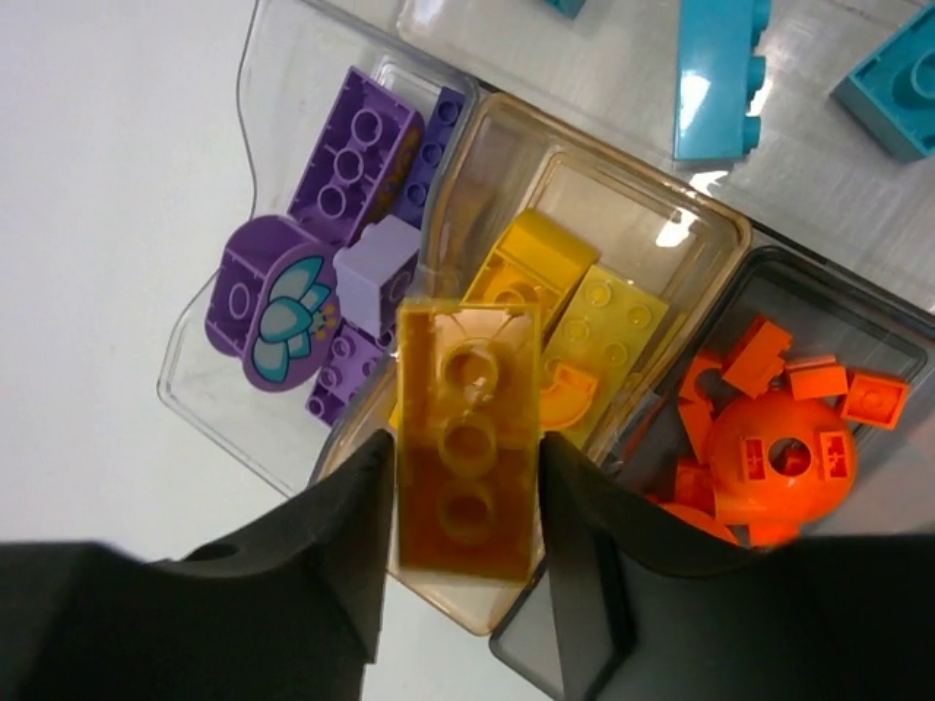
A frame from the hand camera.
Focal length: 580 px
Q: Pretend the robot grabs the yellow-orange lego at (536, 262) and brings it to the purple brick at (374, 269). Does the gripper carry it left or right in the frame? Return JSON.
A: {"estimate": "left"}
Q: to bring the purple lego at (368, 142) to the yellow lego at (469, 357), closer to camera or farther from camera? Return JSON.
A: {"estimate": "closer"}
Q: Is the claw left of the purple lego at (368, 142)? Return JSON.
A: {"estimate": false}
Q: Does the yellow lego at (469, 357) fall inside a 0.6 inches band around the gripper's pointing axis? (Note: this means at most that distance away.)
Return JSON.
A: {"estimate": false}
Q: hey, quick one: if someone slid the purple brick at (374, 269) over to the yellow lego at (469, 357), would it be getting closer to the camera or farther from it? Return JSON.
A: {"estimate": "closer"}
